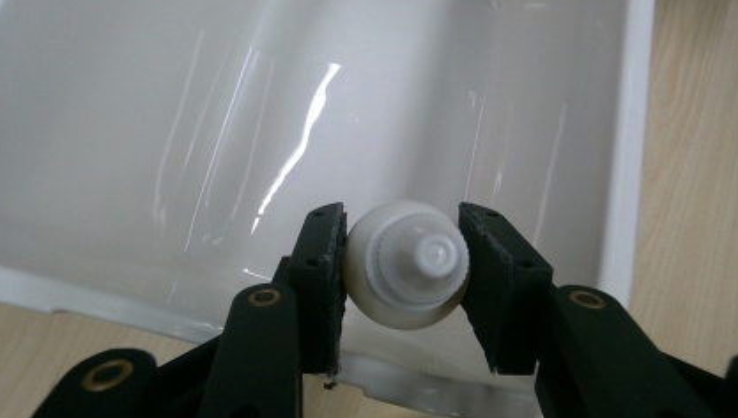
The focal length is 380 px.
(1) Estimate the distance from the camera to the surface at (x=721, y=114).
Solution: 0.236 metres
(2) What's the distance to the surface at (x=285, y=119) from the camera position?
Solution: 0.233 metres
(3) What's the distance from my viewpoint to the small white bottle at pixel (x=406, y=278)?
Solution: 0.081 metres
